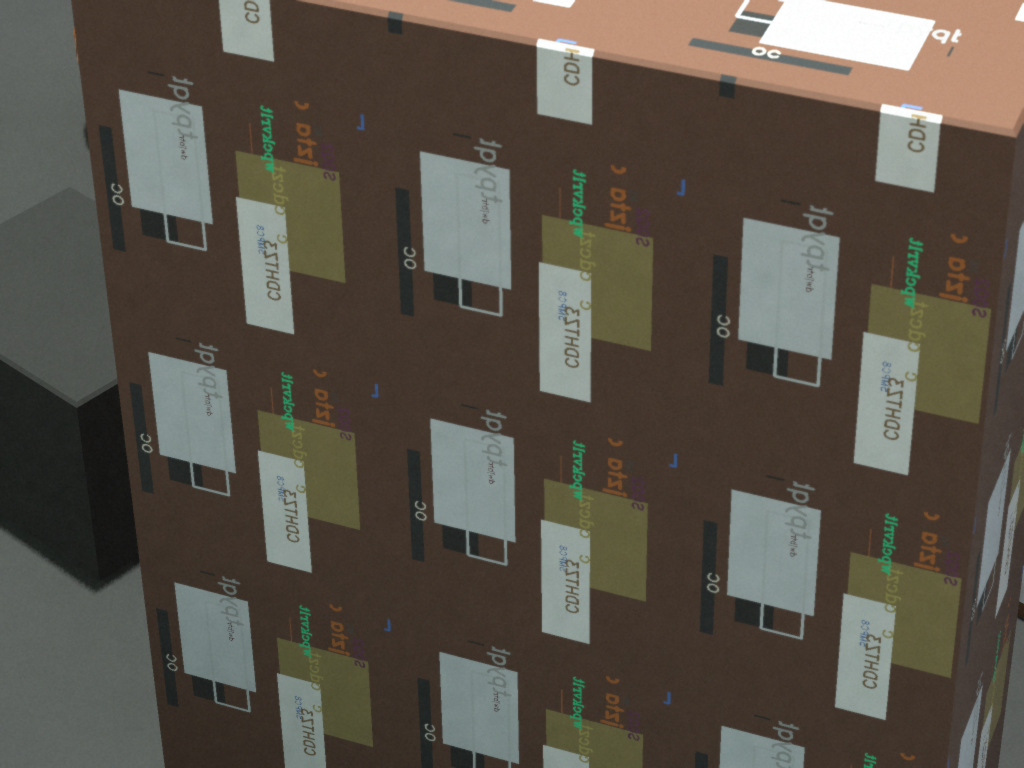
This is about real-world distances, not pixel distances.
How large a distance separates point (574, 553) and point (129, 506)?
0.164 metres

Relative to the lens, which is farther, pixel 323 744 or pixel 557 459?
pixel 323 744

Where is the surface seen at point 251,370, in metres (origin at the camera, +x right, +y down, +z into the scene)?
(-0.047, -0.002, 0.512)

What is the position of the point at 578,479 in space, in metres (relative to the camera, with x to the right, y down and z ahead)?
(0.012, 0.017, 0.498)

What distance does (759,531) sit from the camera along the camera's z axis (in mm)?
489

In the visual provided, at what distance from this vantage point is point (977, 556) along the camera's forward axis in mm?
484

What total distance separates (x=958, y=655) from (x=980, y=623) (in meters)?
0.019

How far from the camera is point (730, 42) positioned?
446 mm

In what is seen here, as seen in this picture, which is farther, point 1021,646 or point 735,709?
point 1021,646

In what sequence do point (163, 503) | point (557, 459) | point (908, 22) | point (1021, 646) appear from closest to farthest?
point (908, 22), point (557, 459), point (163, 503), point (1021, 646)

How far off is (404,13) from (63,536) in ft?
0.753

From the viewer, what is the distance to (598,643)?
1.704 ft

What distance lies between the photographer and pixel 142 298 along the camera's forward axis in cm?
51.2

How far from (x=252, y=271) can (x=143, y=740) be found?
14.6cm

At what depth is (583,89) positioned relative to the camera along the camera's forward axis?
0.449m

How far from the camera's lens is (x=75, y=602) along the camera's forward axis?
25.18 inches

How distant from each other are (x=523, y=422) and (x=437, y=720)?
0.263 feet

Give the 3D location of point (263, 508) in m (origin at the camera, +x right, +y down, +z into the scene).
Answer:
(-0.046, 0.023, 0.532)

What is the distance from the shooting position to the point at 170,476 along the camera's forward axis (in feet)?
1.759

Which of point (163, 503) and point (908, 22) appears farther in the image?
point (163, 503)

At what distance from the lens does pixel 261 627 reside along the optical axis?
1.808ft

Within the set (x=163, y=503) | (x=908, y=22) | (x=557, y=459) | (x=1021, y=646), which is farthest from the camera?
(x=1021, y=646)

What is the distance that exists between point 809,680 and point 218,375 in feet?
0.392
